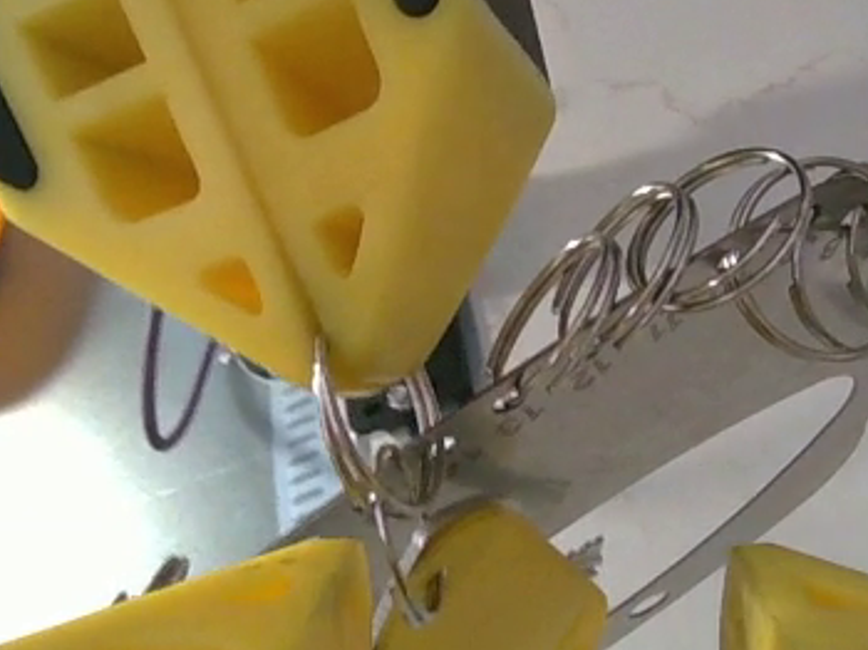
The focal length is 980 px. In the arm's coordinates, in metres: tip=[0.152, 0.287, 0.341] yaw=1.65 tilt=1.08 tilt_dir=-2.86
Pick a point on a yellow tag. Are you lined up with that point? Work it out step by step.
Yellow tag: at (489, 616)
Going straight down, the gripper lands at: (594, 619)
Error right in the picture ~ -0.010 m
Error up in the picture ~ 0.000 m
Picture right, in the arm's axes = (cos(yaw), sin(yaw)) = (cos(1.65), sin(1.65)) = (-0.079, 0.997)
Picture up, in the arm's axes = (-sin(yaw), cos(yaw)) = (-0.997, -0.079)
Move = error right * picture right + error up * picture up = -0.010 * (-0.079, 0.997) + 0.000 * (-0.997, -0.079) = (0.001, -0.010) m
Target = tip + move = (0.152, 0.287) + (0.001, -0.010) = (0.153, 0.277) m
Distance to move = sqrt(0.001**2 + (-0.010)**2) = 0.010 m
Lined up (within 0.02 m)? 0.010 < 0.02, so yes
